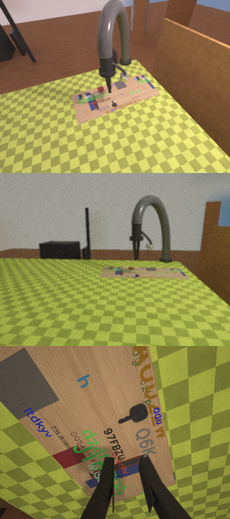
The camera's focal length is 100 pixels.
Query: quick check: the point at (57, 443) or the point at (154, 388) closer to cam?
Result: The point at (154, 388)
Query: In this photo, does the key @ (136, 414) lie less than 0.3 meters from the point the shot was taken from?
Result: Yes
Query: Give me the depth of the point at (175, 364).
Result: Approximately 0.129 meters
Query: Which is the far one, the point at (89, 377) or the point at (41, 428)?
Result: The point at (41, 428)
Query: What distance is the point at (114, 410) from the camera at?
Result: Approximately 0.152 meters
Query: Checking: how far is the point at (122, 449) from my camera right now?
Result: Approximately 0.186 meters
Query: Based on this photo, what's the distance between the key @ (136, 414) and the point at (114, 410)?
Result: Approximately 0.033 meters
